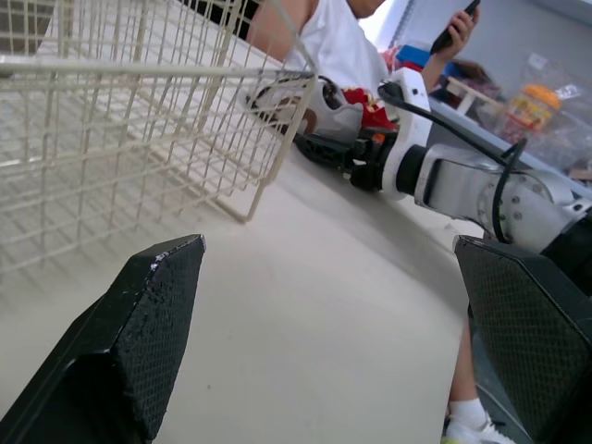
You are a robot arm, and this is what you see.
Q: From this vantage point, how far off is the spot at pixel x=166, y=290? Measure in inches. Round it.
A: 3 inches
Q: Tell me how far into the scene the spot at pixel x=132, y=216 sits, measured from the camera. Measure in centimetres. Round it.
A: 22 centimetres
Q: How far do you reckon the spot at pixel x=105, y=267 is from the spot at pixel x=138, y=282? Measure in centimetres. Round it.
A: 14 centimetres
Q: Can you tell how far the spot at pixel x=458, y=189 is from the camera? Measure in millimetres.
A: 322 millimetres
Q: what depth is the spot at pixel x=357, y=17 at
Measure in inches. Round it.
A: 44 inches
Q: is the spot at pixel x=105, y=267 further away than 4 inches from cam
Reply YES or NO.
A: YES
